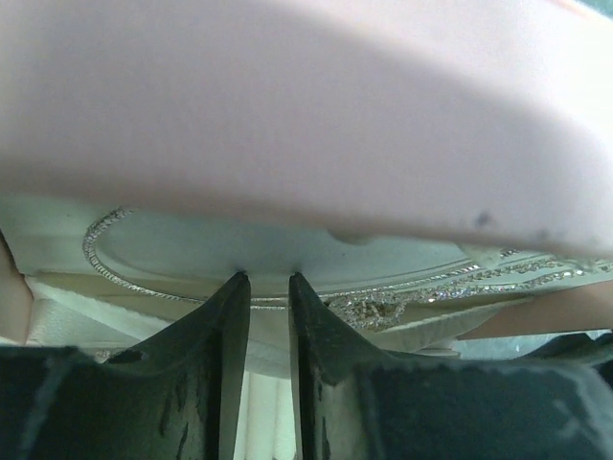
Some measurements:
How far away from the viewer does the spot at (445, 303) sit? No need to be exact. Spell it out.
Twenty centimetres.

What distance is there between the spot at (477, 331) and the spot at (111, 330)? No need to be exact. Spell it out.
Seventeen centimetres.

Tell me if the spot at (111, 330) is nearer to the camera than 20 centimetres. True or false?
True.

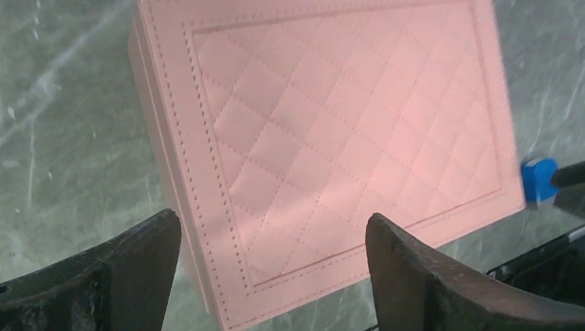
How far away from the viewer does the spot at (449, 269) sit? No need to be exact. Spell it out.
Nine centimetres.

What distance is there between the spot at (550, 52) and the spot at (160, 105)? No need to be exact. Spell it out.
Forty-six centimetres.

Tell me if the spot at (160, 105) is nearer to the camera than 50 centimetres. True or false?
True.

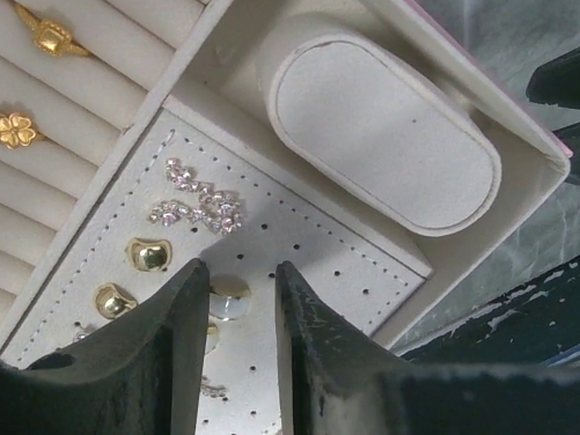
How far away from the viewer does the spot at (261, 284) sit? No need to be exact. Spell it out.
Fifteen centimetres.

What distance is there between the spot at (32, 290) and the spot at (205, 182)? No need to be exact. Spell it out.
Six centimetres.

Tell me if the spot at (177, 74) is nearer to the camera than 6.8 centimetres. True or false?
False.

